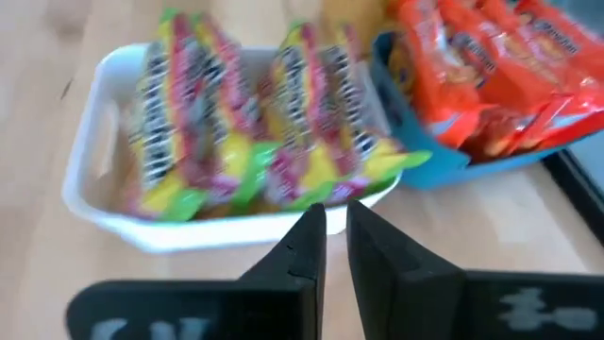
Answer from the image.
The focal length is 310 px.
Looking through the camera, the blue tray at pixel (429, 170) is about 249 mm away.
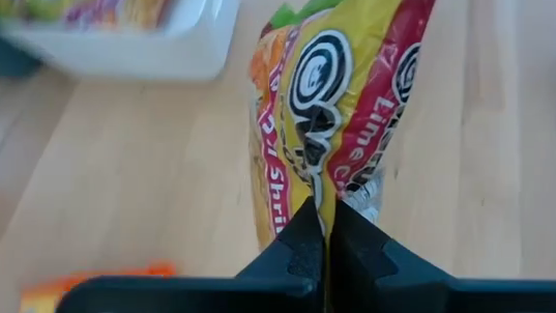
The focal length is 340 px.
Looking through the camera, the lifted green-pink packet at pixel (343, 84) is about 87 mm away.
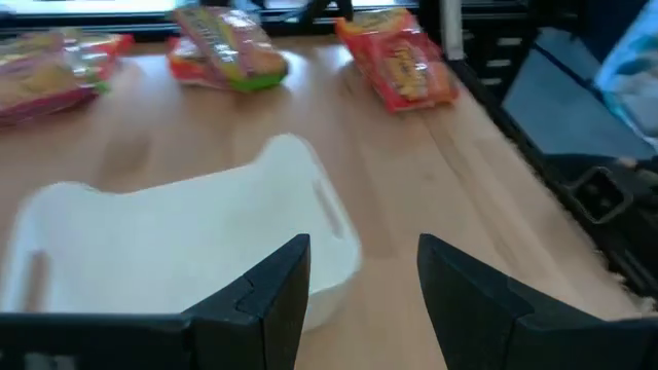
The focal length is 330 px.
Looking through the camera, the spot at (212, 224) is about 310 mm away.
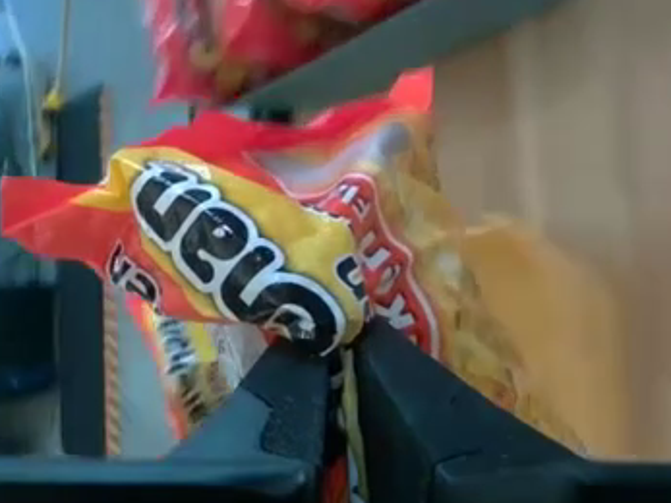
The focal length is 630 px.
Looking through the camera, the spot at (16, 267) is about 2667 mm away.
